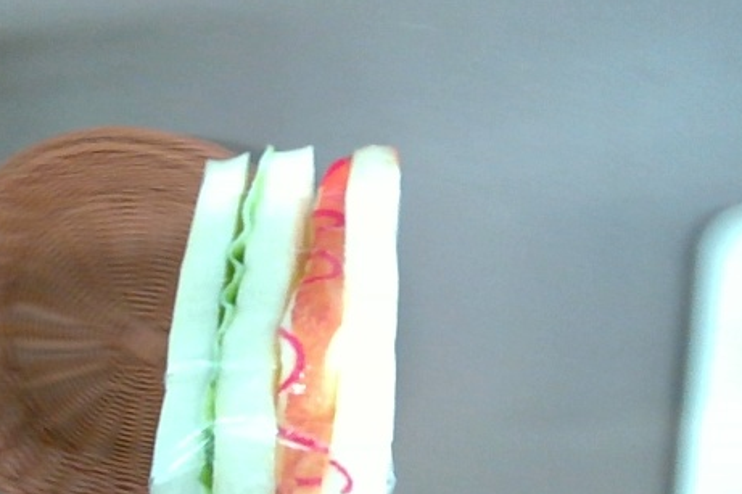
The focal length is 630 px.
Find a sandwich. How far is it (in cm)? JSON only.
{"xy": [271, 472], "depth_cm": 12.8}
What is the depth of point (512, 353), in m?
0.455
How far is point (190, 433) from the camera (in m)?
0.139
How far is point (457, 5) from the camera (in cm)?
40.6
